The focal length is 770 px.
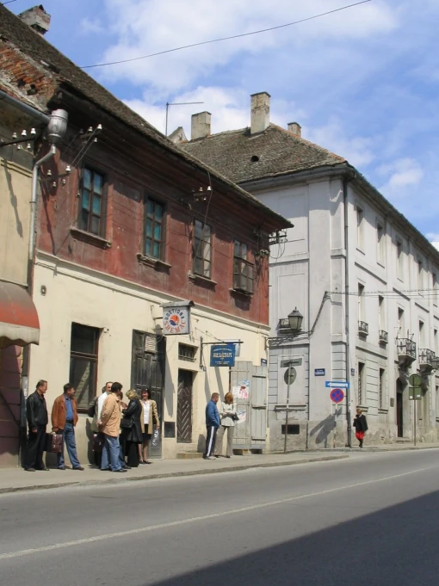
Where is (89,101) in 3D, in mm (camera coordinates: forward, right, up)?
(16093, -2696, 3996)

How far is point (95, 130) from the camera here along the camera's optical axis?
16296 millimetres

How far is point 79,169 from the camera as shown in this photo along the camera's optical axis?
655 inches

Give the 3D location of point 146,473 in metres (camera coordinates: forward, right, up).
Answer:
(14.33, -1.35, -3.35)

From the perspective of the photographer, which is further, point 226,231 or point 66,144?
point 226,231

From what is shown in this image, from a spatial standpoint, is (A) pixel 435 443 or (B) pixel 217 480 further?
(A) pixel 435 443

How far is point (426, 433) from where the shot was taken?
4175 cm

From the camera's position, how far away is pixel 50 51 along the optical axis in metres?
20.6

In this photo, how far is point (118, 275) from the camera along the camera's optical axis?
17607mm

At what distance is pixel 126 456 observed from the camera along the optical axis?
1628cm

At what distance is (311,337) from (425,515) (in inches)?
901

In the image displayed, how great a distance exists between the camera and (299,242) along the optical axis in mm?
32825

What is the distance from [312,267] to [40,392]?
64.5 ft

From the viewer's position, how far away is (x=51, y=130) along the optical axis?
15.2 meters

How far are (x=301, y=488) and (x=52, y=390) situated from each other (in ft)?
18.9

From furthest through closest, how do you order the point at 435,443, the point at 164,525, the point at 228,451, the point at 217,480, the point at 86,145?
1. the point at 435,443
2. the point at 228,451
3. the point at 86,145
4. the point at 217,480
5. the point at 164,525

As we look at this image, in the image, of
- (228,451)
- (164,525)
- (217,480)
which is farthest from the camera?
(228,451)

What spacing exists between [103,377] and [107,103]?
7.61 metres

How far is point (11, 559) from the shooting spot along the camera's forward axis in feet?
20.1

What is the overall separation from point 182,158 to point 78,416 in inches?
275

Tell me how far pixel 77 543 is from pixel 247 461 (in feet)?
38.5

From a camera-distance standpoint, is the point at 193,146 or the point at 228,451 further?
the point at 193,146

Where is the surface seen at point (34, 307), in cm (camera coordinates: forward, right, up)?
(1464, -350, -28)
